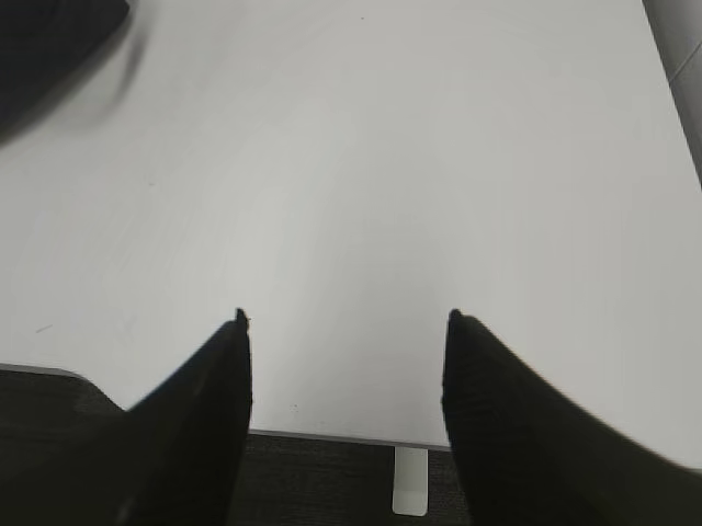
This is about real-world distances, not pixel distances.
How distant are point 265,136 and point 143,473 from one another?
376 millimetres

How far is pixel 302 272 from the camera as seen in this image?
1.210 feet

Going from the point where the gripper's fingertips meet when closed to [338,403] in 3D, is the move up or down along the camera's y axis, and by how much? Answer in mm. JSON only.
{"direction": "down", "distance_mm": 73}

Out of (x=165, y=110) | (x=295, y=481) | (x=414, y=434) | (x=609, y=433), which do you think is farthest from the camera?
(x=295, y=481)

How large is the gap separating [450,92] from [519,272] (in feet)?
0.563

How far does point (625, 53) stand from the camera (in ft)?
1.639

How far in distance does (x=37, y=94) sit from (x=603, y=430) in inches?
16.98

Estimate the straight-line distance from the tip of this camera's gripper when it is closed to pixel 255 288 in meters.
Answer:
0.248

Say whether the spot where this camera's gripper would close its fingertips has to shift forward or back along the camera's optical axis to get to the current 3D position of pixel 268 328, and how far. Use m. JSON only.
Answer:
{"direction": "forward", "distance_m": 0.227}

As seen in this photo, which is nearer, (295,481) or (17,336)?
(17,336)

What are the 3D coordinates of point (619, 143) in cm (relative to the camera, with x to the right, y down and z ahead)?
(21.9, -8.2, 44.7)

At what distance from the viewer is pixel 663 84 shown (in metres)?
0.484

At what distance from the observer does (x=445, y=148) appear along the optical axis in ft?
1.411

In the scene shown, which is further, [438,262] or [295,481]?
[295,481]

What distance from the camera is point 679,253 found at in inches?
15.77

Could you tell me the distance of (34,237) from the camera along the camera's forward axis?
1.200 feet

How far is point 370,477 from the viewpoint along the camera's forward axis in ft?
3.307

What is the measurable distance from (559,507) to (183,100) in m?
0.427

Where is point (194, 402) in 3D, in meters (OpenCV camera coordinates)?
(-0.025, 0.025, 0.084)

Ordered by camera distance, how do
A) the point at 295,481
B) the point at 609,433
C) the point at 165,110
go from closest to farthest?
the point at 609,433
the point at 165,110
the point at 295,481

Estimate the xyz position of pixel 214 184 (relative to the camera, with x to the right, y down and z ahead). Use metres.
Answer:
(-0.102, -0.043, 0.397)

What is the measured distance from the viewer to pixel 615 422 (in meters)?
0.338

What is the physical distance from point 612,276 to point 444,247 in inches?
4.77

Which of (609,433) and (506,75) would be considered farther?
(506,75)

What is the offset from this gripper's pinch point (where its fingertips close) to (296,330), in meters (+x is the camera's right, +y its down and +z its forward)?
(-0.036, 0.031, 0.228)

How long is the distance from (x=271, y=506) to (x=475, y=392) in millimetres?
1004

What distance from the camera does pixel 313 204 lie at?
39.5 centimetres
